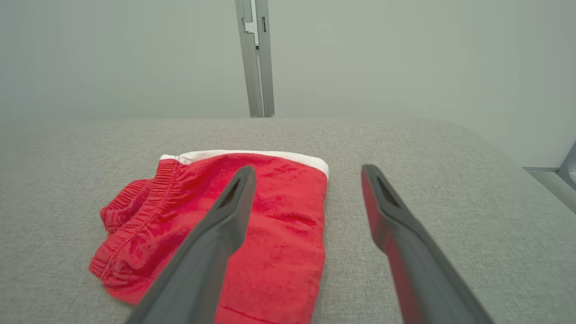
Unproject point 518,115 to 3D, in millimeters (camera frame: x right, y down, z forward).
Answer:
(671, -135, 721)

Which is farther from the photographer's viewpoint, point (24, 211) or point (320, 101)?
point (320, 101)

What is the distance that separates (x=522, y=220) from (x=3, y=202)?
0.56m

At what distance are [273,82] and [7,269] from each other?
0.63m

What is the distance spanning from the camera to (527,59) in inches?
25.06

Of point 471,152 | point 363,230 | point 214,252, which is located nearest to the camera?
point 214,252

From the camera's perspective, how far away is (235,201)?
90mm

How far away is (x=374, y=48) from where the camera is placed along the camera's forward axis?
66.2 centimetres

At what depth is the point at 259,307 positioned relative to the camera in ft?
0.55

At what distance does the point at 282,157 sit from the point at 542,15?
2.549 ft

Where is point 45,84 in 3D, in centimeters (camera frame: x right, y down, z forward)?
(-71.5, -22.9, 76.9)

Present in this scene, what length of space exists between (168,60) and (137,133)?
376 millimetres

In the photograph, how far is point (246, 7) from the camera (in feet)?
2.07

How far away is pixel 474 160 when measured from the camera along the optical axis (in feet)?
1.14

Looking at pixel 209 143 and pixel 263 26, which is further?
pixel 263 26

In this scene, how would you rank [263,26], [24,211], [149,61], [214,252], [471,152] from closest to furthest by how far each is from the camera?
1. [214,252]
2. [24,211]
3. [471,152]
4. [263,26]
5. [149,61]

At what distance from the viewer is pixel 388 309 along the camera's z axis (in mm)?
191

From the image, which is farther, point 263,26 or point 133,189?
point 263,26

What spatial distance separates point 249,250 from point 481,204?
0.25 metres

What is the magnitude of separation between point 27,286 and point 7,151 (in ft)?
0.98

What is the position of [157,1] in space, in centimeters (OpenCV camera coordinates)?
(-31.9, -39.2, 63.3)

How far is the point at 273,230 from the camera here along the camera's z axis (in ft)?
0.67

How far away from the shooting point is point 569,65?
631 millimetres
